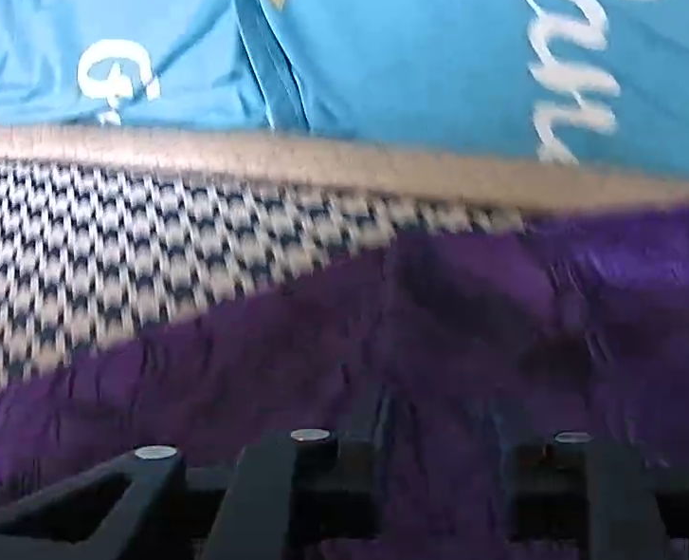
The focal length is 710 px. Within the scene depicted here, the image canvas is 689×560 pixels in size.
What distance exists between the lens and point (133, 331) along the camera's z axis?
28.2 cm

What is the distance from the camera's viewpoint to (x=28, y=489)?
0.21 meters

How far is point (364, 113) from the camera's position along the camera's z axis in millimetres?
337

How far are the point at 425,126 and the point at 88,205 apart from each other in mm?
190

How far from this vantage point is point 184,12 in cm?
37.6

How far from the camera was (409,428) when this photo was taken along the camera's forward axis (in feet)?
0.65

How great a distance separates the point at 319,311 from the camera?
0.24 meters

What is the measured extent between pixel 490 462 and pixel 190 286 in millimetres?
158

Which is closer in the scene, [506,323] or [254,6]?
[506,323]

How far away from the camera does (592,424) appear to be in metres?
0.19

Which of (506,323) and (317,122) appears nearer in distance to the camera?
(506,323)

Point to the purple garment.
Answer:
(617, 338)

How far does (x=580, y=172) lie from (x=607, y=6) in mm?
72

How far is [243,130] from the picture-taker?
37.2 cm

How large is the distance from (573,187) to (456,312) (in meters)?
0.10

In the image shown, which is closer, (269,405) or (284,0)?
(269,405)

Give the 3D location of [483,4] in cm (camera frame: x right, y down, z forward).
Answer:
(5.9, -12.1, 28.9)

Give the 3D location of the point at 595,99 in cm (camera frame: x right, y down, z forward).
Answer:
(10.7, -7.7, 28.2)
